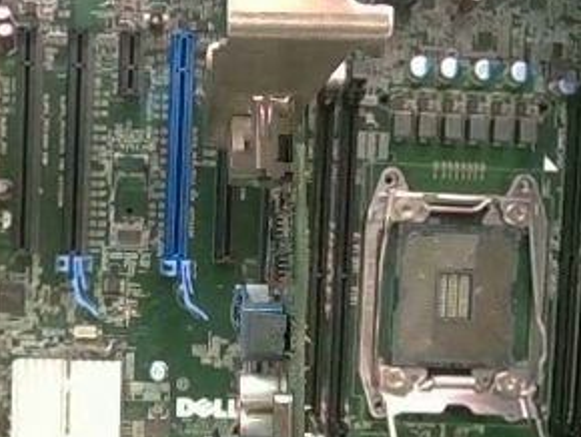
the motherboard at (97, 297) observed depth: 0.32 meters
the point at (81, 135) camera range: 0.32 meters
sensor-to-point at (569, 331) distance: 0.34 meters
the point at (9, 289) distance from viewpoint: 0.31 meters
the point at (417, 129) distance to camera: 0.33 meters
the point at (427, 287) depth from viewpoint: 0.33 meters
